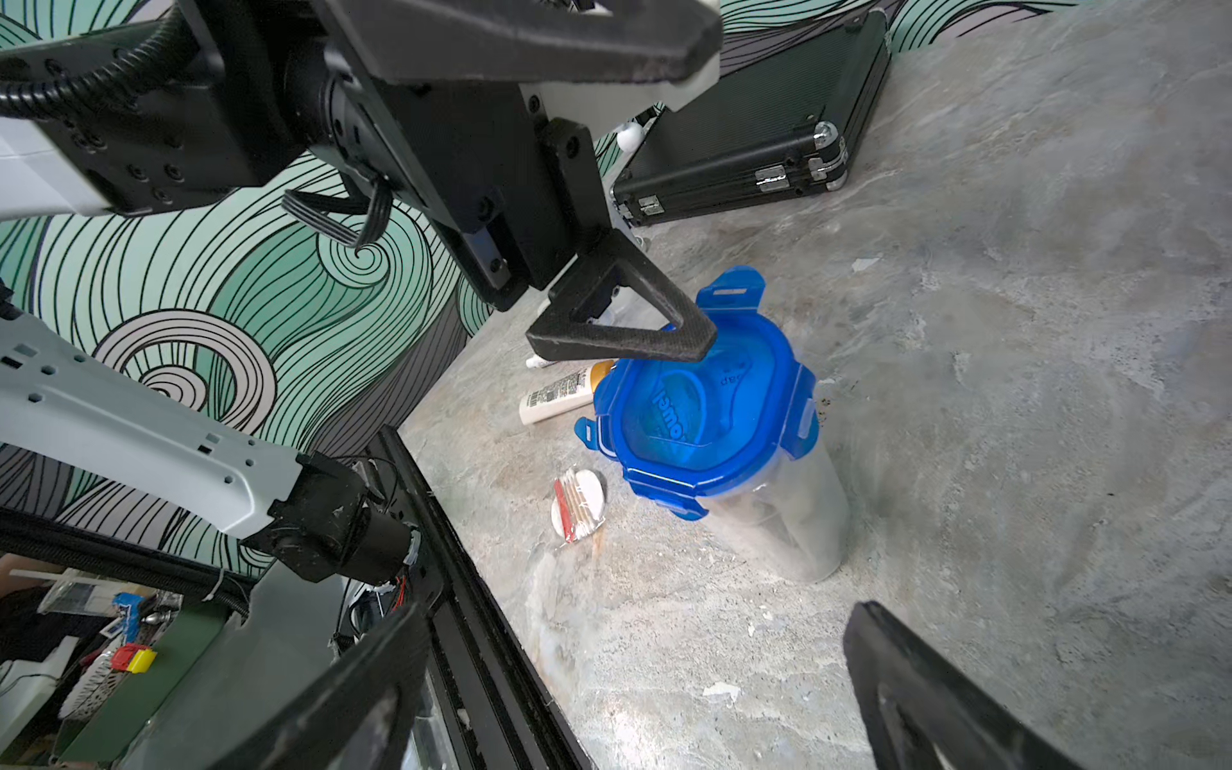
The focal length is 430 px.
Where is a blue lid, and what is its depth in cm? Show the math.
Location: (695, 423)
Edge pixels: (628, 481), (788, 342)
Size in the image = sqrt((788 - 628)**2 + (481 - 342)**2) = 212 px
Physical size ~ 8.6 cm
Depth = focal length * physical size / size in the image = 430 * 8.6 / 212 = 17.4 cm
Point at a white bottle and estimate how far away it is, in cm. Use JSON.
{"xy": [571, 391], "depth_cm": 45.4}
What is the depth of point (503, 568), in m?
0.396
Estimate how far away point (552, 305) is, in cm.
19.5
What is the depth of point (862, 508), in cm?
26.8
